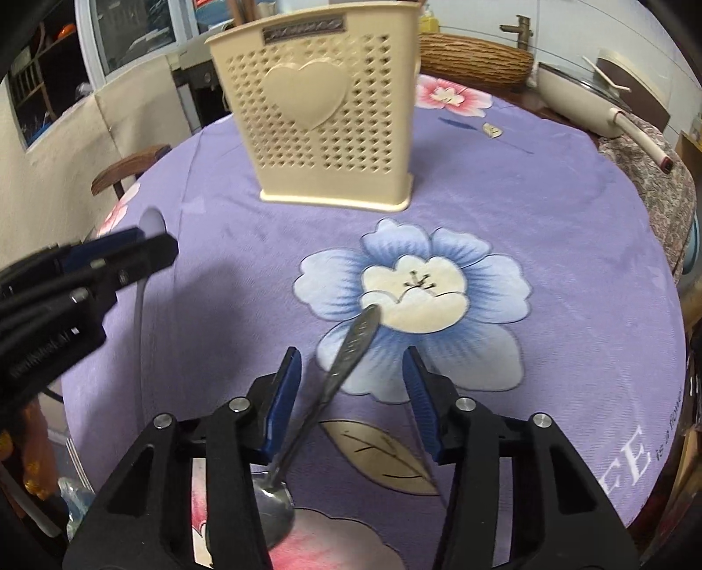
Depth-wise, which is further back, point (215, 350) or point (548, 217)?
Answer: point (548, 217)
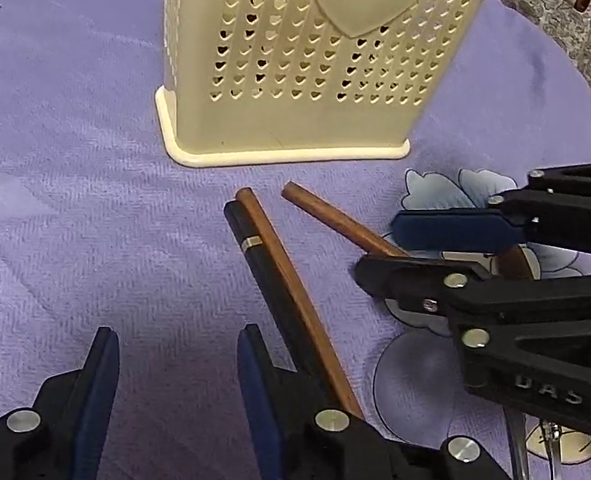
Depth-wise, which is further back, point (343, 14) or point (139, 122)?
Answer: point (139, 122)
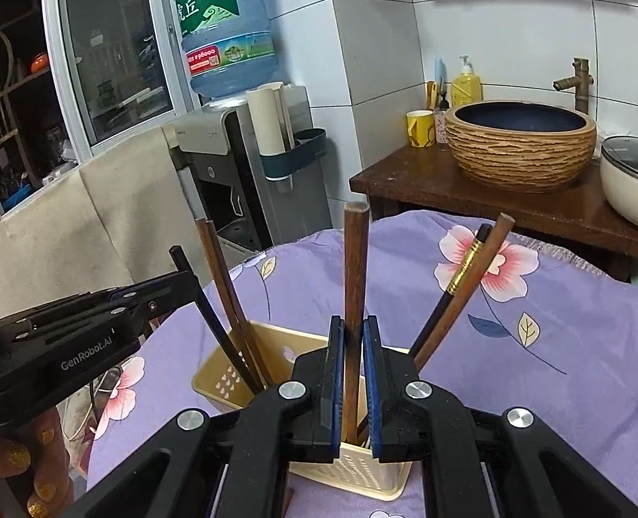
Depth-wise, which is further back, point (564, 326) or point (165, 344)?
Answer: point (165, 344)
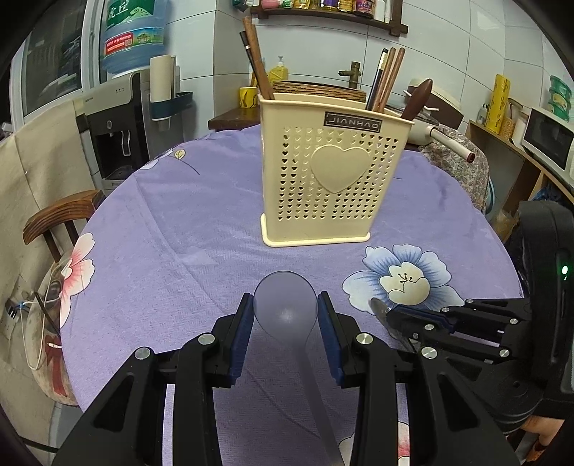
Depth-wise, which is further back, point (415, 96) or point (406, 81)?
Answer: point (406, 81)
